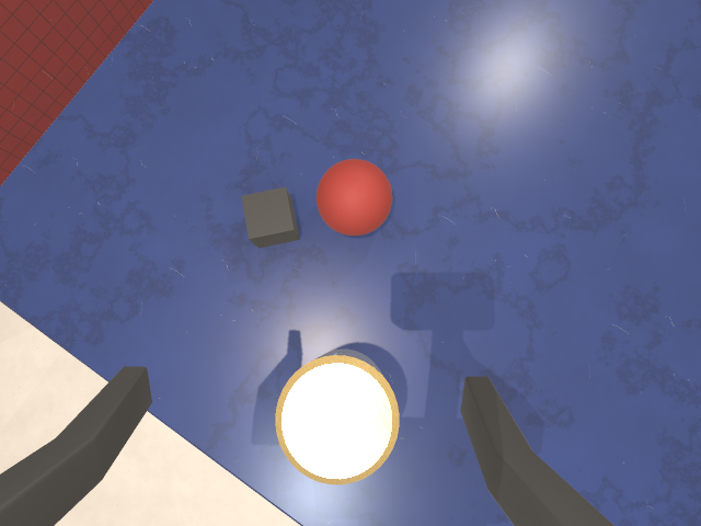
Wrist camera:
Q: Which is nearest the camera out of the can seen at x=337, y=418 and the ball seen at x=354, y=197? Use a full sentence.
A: Between the can seen at x=337, y=418 and the ball seen at x=354, y=197, the one that comes first in depth is the can.
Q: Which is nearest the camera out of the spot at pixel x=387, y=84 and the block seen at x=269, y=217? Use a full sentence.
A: Between the spot at pixel x=387, y=84 and the block seen at x=269, y=217, the one that comes first in depth is the block seen at x=269, y=217.
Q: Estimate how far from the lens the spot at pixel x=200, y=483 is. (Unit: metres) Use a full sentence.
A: The camera is separated from the spot at pixel x=200, y=483 by 1.12 m.
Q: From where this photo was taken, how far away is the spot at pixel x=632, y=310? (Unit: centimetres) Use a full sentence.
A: Measured from the camera, the spot at pixel x=632, y=310 is 36 cm away.
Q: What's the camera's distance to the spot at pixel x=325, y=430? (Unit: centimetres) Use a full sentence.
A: Seen from the camera, the spot at pixel x=325, y=430 lies at a depth of 23 cm.
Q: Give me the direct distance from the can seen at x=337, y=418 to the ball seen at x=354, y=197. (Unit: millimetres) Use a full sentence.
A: From the can seen at x=337, y=418 to the ball seen at x=354, y=197 it is 154 mm.
